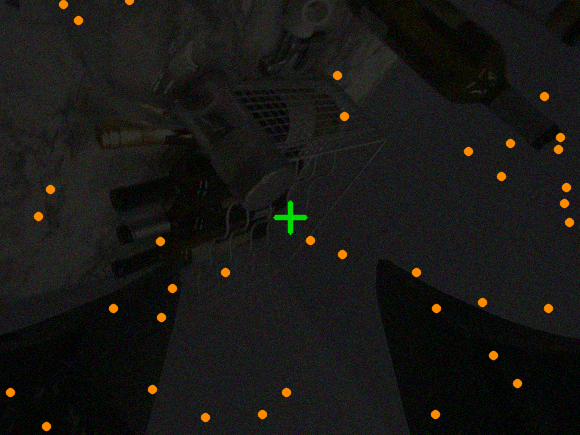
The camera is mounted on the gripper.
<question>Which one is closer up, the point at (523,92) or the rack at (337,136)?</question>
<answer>rack at (337,136)</answer>
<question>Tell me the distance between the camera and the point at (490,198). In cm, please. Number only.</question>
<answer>60.4</answer>
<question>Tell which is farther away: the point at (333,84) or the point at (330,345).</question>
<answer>point at (330,345)</answer>
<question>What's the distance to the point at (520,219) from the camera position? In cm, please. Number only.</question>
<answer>58.0</answer>
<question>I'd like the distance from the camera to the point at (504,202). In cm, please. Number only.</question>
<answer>59.2</answer>
